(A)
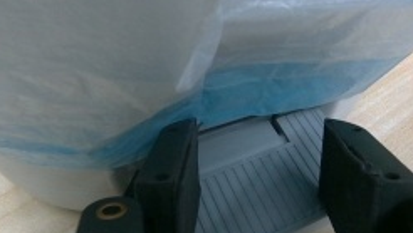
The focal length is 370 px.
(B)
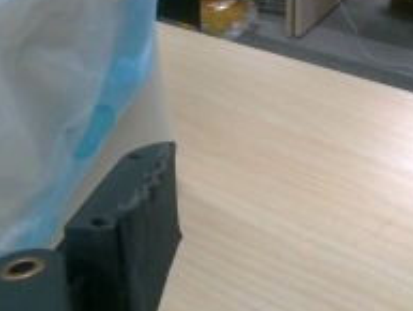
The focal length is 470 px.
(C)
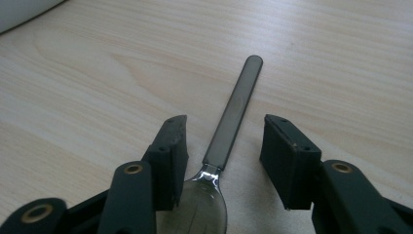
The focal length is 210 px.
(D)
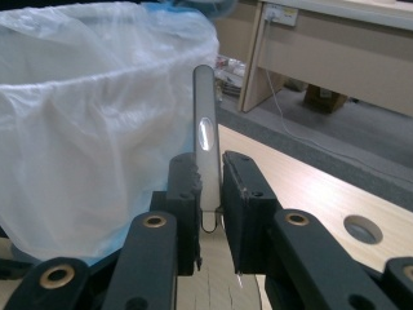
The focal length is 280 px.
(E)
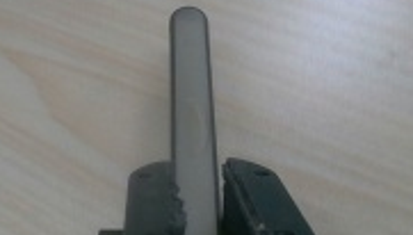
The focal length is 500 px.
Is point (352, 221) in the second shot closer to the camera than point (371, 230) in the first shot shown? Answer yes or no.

no

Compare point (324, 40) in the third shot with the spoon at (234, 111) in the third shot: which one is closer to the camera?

the spoon at (234, 111) in the third shot

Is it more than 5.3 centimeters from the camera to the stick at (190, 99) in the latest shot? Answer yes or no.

yes

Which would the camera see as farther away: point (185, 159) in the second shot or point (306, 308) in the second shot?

point (185, 159) in the second shot

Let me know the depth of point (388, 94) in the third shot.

roughly 13.4 centimeters

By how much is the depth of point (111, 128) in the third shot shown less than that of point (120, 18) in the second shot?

11.8 centimeters

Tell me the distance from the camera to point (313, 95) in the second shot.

roughly 47.3 centimeters

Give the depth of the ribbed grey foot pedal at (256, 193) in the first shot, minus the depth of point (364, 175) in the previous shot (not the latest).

-136.1 centimeters

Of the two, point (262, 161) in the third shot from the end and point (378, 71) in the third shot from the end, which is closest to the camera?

point (262, 161) in the third shot from the end

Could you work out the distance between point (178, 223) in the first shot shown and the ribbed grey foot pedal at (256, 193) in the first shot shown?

roughly 3.2 centimeters

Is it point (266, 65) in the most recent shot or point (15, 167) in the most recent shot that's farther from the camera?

point (266, 65) in the most recent shot

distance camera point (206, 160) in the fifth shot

roughly 10.6 centimeters

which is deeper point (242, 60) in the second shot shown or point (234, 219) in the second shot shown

point (242, 60) in the second shot shown

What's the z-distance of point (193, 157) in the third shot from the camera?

roughly 11.2 centimeters

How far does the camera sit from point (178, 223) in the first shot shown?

roughly 7.2 centimeters

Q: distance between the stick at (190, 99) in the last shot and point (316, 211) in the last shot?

roughly 4.7 centimeters

